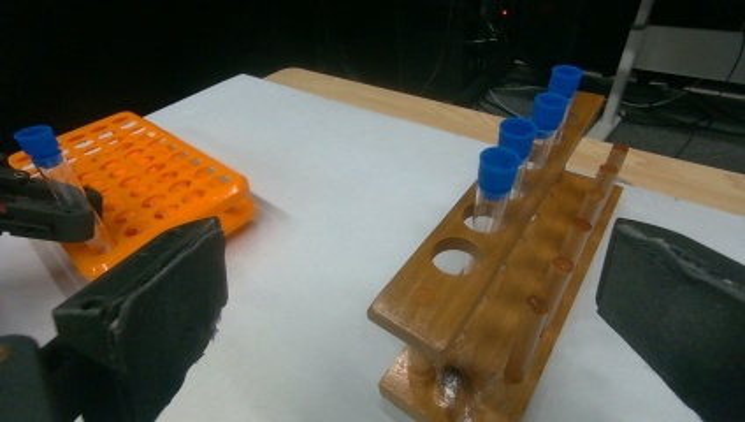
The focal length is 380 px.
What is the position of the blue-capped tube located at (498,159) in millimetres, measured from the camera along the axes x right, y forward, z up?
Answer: (53, 161, 22)
